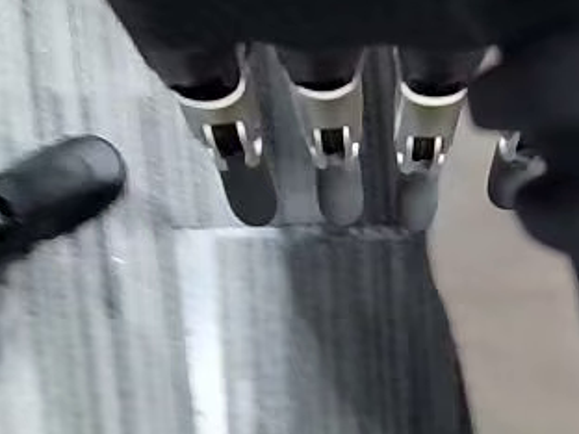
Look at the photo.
- So how far is the spot at (114, 331) from the spot at (236, 392) in cm?
- 13.4cm
- So how far is the spot at (414, 78) from the spot at (203, 414) in cm?
- 51.2cm
- So how far is the spot at (141, 399) from the spot at (21, 32) in cm?
- 35.2cm
- Need depth of the spot at (203, 414) from the camera. In cm, please.
- 56.9cm
